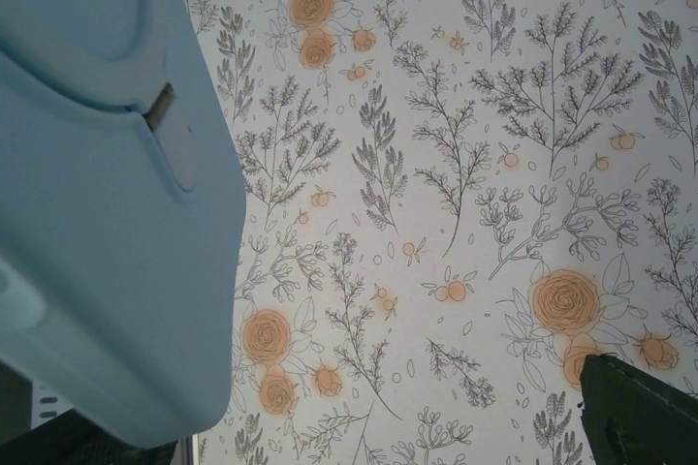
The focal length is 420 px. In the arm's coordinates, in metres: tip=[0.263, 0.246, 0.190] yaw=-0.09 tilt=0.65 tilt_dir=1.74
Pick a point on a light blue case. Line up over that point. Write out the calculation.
Light blue case: pixel (105, 199)
Going straight down, the gripper lands at: (443, 339)
Error right in the image ≈ -0.022 m
Error up in the image ≈ 0.029 m
Image right, in the arm's axes = (cos(yaw), sin(yaw)) = (cos(-0.09), sin(-0.09)) = (0.996, -0.090)
Image up, in the arm's axes = (-sin(yaw), cos(yaw)) = (0.090, 0.996)
Move = error right × image right + error up × image up = -0.022 × (0.996, -0.090) + 0.029 × (0.090, 0.996) = (-0.019, 0.031) m
Target = tip + move = (0.263, 0.246) + (-0.019, 0.031) = (0.244, 0.277) m
Distance to move = √((-0.019)² + 0.031²) = 0.036 m
Lined up before the move (within 0.02 m)? 0.036 ≥ 0.02, so no
